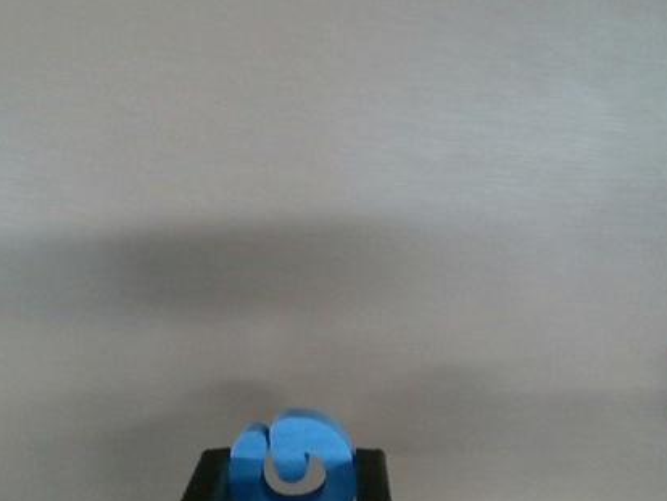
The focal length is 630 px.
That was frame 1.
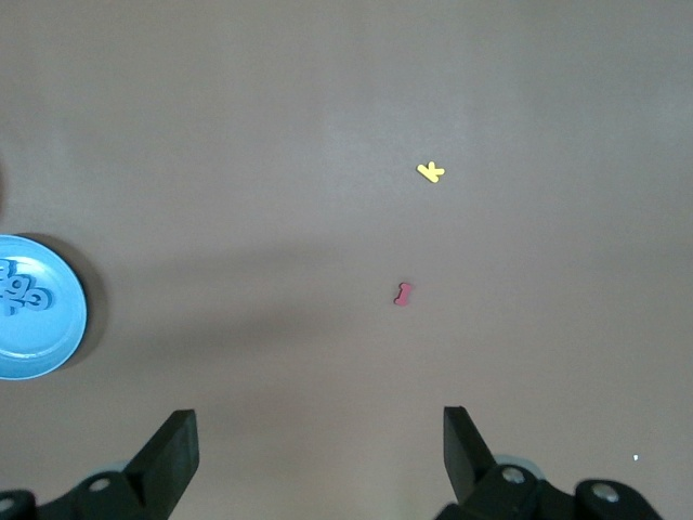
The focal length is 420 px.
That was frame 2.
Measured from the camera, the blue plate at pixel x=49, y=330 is 0.575m away.
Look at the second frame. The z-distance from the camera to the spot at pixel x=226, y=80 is 0.541m.
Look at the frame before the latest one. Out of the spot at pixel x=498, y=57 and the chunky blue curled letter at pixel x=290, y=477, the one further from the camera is the spot at pixel x=498, y=57.
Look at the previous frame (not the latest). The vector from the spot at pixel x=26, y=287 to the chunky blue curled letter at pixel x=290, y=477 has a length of 0.123m.
